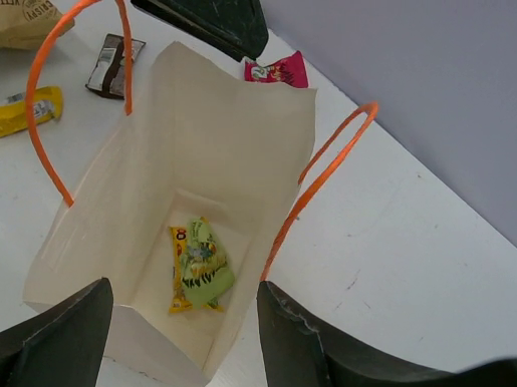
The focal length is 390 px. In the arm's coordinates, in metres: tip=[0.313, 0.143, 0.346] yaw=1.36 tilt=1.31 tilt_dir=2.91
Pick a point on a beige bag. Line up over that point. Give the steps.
Beige bag: at (215, 145)
Where the gripper would land: (168, 379)
Error right in the picture ≈ 0.032 m
Error up in the picture ≈ 0.186 m
Picture right, in the arm's axes = (cos(yaw), sin(yaw)) = (cos(1.36), sin(1.36)) = (0.209, 0.978)
Picture up, in the arm's axes = (-sin(yaw), cos(yaw)) = (-0.978, 0.209)
Move = error right · picture right + error up · picture up = 0.032 · (0.209, 0.978) + 0.186 · (-0.978, 0.209) = (-0.175, 0.070) m
Target = tip + move = (0.313, 0.143) + (-0.175, 0.070) = (0.138, 0.213) m
Distance to move = √((-0.175)² + 0.070²) = 0.188 m
Lined up before moving (within 0.02 m)? 0.188 ≥ 0.02, so no
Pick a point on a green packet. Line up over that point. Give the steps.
Green packet: at (206, 273)
Where the gripper would land: (168, 379)
Error right in the picture ≈ 0.039 m
Error up in the picture ≈ 0.115 m
Picture right, in the arm's axes = (cos(yaw), sin(yaw)) = (cos(1.36), sin(1.36)) = (0.209, 0.978)
Picture up, in the arm's axes = (-sin(yaw), cos(yaw)) = (-0.978, 0.209)
Move = error right · picture right + error up · picture up = 0.039 · (0.209, 0.978) + 0.115 · (-0.978, 0.209) = (-0.104, 0.062) m
Target = tip + move = (0.313, 0.143) + (-0.104, 0.062) = (0.209, 0.205) m
Distance to move = √((-0.104)² + 0.062²) = 0.121 m
Lined up before moving (within 0.02 m)? 0.121 ≥ 0.02, so no
